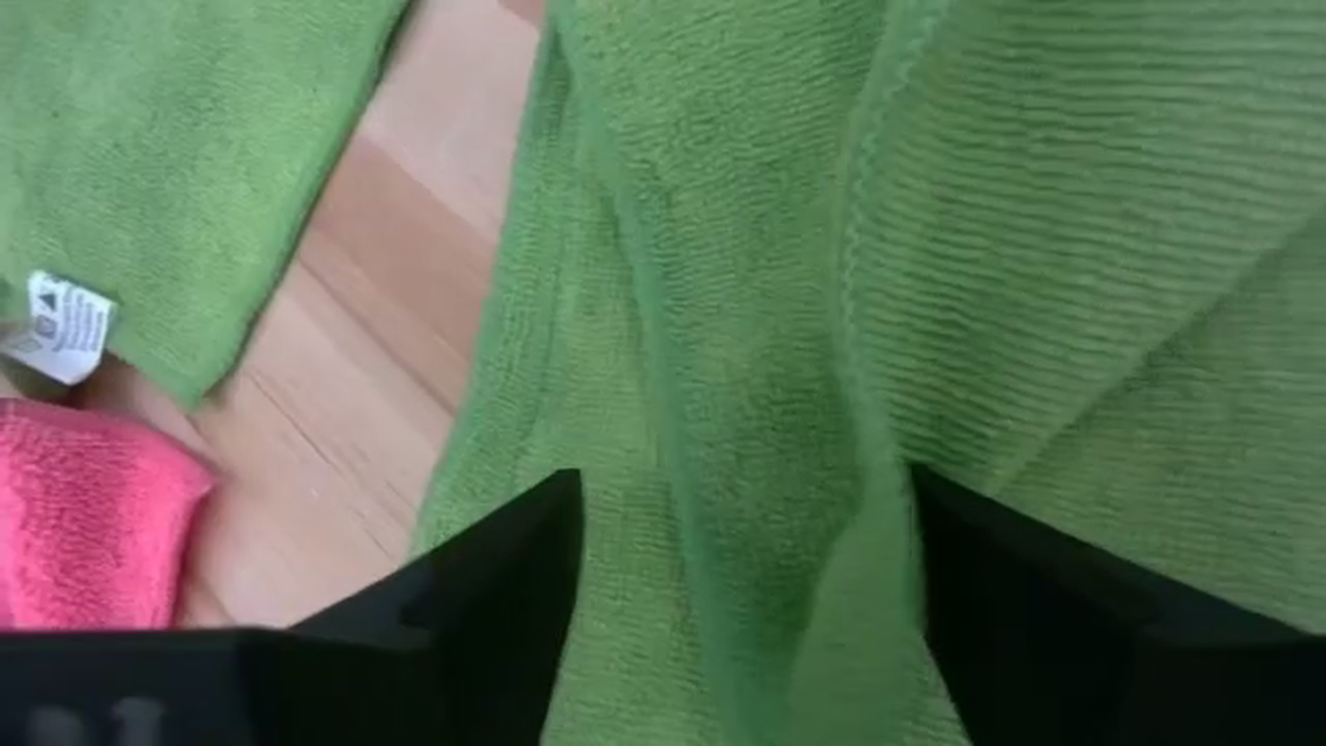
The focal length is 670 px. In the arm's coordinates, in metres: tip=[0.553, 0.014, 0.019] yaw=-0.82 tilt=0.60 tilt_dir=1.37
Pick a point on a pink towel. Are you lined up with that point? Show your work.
Pink towel: pixel (104, 485)
Where the gripper would land if it went straight down: (742, 495)
Error right in the image ≈ -0.163 m
Error up in the image ≈ 0.000 m
Image right, in the arm's axes = (cos(yaw), sin(yaw)) = (cos(-0.82), sin(-0.82)) = (0.682, -0.731)
Image up, in the arm's axes = (-sin(yaw), cos(yaw)) = (0.731, 0.682)
Move = error right × image right + error up × image up = -0.163 × (0.682, -0.731) + 0.000 × (0.731, 0.682) = (-0.111, 0.119) m
New position = tip + move = (0.553, 0.014) + (-0.111, 0.119) = (0.442, 0.133) m
Distance to move = √((-0.111)² + 0.119²) = 0.163 m
Lined up (within 0.02 m)? 0.163 ≥ 0.02, so no
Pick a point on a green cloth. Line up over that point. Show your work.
Green cloth: pixel (181, 104)
Where the gripper would land if it went straight down: (742, 495)
Error right in the image ≈ -0.145 m
Error up in the image ≈ 0.098 m
Image right, in the arm's axes = (cos(yaw), sin(yaw)) = (cos(-0.82), sin(-0.82)) = (0.682, -0.731)
Image up, in the arm's axes = (-sin(yaw), cos(yaw)) = (0.731, 0.682)
Move = error right × image right + error up × image up = -0.145 × (0.682, -0.731) + 0.098 × (0.731, 0.682) = (-0.027, 0.173) m
New position = tip + move = (0.553, 0.014) + (-0.027, 0.173) = (0.526, 0.187) m
Distance to move = √((-0.027)² + 0.173²) = 0.175 m
Lined up before moving (within 0.02 m)? 0.175 ≥ 0.02, so no
